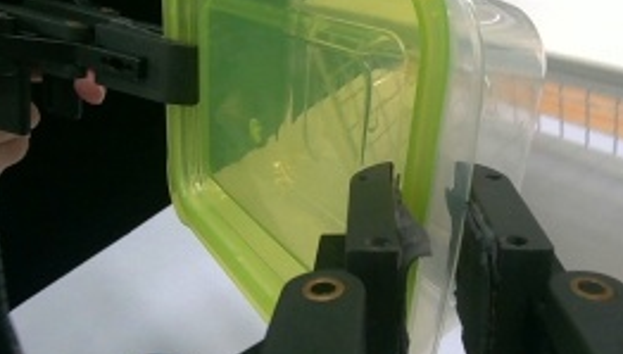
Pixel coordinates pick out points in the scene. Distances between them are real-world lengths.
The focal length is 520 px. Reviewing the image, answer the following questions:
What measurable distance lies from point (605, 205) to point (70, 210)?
110.0cm

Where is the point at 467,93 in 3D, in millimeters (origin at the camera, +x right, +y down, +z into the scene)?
(27, -14, 86)

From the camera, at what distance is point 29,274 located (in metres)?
1.196

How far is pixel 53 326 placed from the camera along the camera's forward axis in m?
0.508

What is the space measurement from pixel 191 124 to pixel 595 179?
327 mm

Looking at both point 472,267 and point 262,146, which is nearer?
point 472,267

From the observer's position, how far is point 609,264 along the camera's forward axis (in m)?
0.332

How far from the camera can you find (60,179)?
115.0 cm

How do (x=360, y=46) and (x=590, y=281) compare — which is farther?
(x=360, y=46)

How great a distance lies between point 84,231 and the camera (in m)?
1.221

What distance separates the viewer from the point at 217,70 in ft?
0.675

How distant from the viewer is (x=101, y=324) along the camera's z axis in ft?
1.607

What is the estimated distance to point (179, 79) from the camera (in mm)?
206

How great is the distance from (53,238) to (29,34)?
3.620 ft

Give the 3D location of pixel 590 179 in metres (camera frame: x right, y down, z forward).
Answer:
(0.227, 0.002, 0.393)

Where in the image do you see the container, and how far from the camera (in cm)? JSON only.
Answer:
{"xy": [305, 72], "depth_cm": 18.1}

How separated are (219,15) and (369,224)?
0.141 metres
